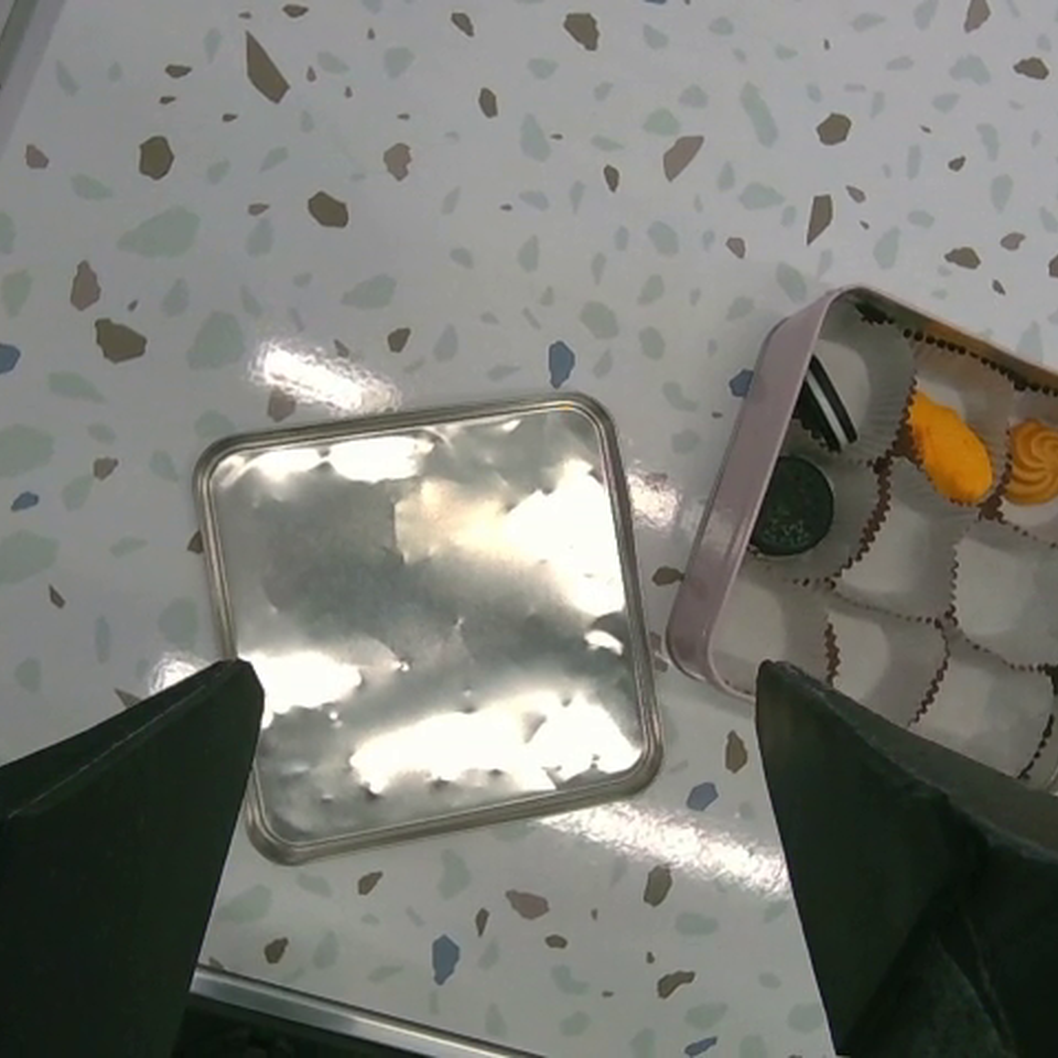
(1) Using the square tin at x=713, y=563 as the anchor, say whether the shiny square lid is right or left of it in the image.
Solution: left
(2) Estimate the width of the shiny square lid: is it above 40 centimeters?
Solution: no
